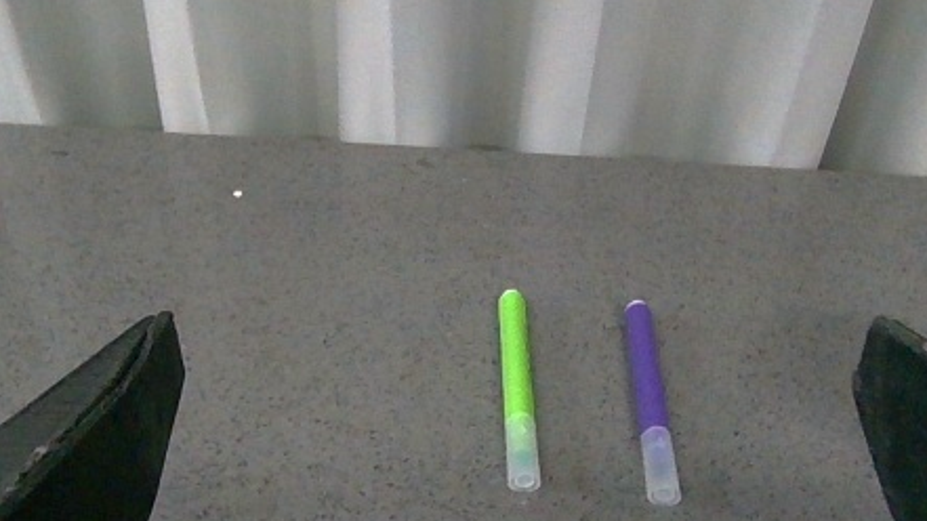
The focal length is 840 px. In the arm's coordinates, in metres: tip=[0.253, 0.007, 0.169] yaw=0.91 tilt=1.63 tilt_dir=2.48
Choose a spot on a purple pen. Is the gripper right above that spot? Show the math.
Purple pen: pixel (646, 393)
Going straight down, the gripper lands: below the picture
Offset right in the picture ~ 0.112 m
Offset up in the picture ~ 0.266 m
Picture right, in the arm's axes = (cos(yaw), sin(yaw)) = (cos(0.91), sin(0.91)) = (0.614, 0.790)
Picture up, in the arm's axes = (-sin(yaw), cos(yaw)) = (-0.790, 0.614)
Move = offset right * picture right + offset up * picture up = 0.112 * (0.614, 0.790) + 0.266 * (-0.790, 0.614) = (-0.141, 0.252) m
New position = tip + move = (0.253, 0.007) + (-0.141, 0.252) = (0.112, 0.259) m
Distance to move = sqrt((-0.141)**2 + 0.252**2) = 0.289 m
Lined up (within 0.02 m)? 0.289 >= 0.02, so no
